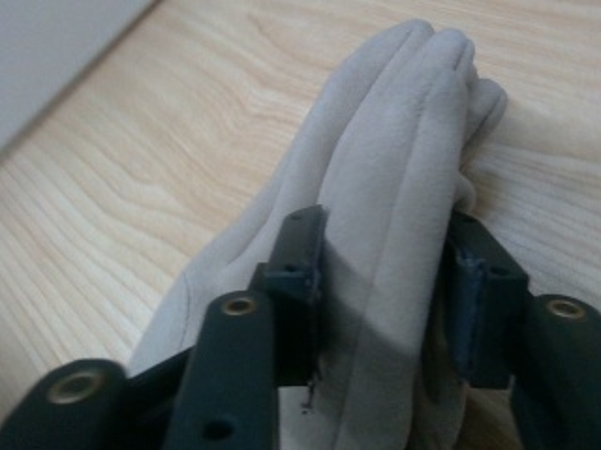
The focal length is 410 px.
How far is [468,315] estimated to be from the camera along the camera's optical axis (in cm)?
7.3

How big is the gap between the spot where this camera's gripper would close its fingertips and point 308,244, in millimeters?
35

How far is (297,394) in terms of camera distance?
79 mm

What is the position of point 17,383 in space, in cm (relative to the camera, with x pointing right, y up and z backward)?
(-10.4, -5.9, -16.1)

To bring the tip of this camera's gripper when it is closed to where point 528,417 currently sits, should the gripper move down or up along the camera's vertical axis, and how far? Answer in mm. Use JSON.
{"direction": "down", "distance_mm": 26}

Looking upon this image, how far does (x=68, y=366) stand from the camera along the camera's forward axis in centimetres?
6.2

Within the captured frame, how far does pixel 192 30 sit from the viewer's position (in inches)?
8.74

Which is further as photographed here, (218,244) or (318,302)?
(218,244)

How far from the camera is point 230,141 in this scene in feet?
0.573

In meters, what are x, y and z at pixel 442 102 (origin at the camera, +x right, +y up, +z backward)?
(0.031, 0.027, -0.086)

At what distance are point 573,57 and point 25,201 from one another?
0.798ft

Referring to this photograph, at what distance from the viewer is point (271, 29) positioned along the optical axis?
0.650ft

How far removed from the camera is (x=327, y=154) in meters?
0.107

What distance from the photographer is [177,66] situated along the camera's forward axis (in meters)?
0.213

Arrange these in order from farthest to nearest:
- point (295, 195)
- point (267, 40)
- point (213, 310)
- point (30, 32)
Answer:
point (30, 32) > point (267, 40) > point (295, 195) > point (213, 310)

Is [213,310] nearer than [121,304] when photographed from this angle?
Yes

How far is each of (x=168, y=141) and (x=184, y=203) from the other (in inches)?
1.50

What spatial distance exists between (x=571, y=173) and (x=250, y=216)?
0.324 ft

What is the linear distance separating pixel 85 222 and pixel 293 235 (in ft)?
0.447

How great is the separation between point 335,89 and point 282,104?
63 millimetres

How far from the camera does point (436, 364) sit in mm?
84

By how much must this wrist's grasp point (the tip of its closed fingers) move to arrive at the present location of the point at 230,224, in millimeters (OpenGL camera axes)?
(-43, 7, -34)

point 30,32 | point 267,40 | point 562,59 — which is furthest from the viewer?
point 30,32

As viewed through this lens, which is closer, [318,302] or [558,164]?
[318,302]

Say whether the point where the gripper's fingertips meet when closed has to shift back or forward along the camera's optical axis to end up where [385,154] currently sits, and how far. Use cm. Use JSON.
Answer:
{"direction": "back", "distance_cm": 2.7}

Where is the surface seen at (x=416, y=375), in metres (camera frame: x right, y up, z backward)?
(0.024, -0.031, -0.083)

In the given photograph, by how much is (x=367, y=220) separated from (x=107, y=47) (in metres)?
0.225
